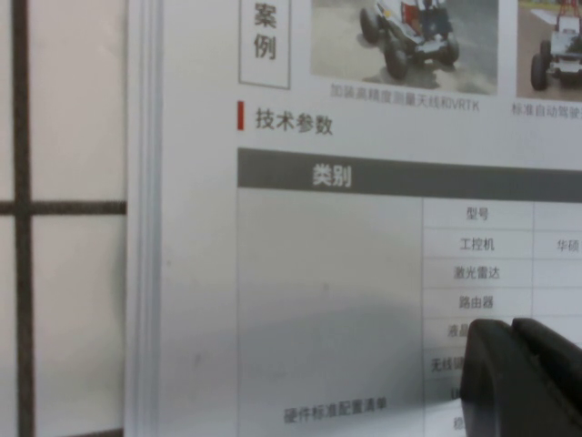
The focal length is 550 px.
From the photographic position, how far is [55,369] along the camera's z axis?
10.9 cm

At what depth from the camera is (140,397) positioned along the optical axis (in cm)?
11.4

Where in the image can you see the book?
(327, 301)

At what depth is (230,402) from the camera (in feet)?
0.386

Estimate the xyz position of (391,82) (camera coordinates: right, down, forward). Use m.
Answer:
(0.025, -0.035, 0.135)

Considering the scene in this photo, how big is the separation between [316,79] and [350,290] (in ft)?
0.164

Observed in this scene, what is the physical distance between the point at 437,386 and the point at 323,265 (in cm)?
4.1

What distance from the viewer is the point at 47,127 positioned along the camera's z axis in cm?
11.1

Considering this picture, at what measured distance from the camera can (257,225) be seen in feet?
0.404

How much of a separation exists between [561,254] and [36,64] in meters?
0.131

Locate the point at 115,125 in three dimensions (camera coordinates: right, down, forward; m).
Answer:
(-0.036, -0.021, 0.116)

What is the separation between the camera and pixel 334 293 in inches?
5.02

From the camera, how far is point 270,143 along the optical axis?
0.403 feet

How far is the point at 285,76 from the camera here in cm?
12.5

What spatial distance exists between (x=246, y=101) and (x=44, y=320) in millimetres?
61
